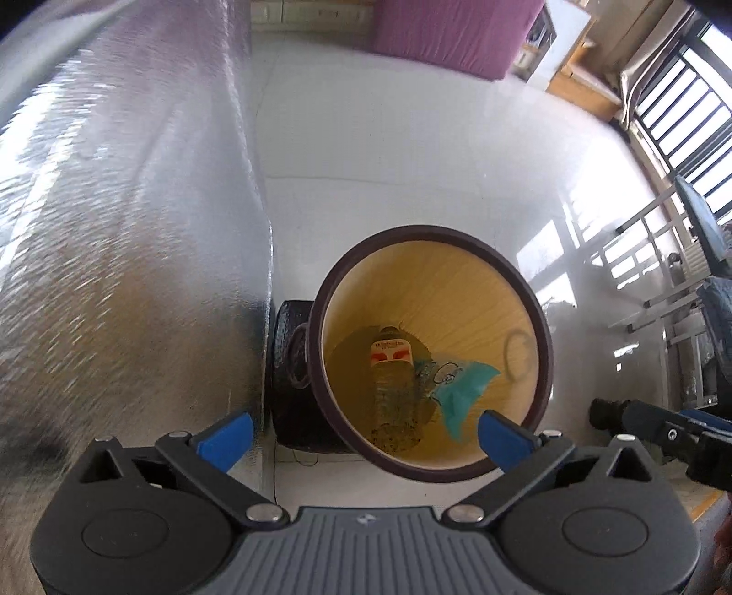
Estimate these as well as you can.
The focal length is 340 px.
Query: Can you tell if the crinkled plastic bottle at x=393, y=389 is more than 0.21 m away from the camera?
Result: yes
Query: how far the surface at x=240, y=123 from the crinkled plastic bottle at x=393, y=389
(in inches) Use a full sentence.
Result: The direct distance between the surface at x=240, y=123 and the crinkled plastic bottle at x=393, y=389 works out to 13.4 in.
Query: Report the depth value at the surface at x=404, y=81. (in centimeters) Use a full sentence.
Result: The surface at x=404, y=81 is at a depth of 120.1 cm.
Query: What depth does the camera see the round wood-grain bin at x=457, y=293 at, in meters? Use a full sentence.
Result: Measured from the camera, the round wood-grain bin at x=457, y=293 is 0.406 m away.
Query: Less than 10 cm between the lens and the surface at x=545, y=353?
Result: no
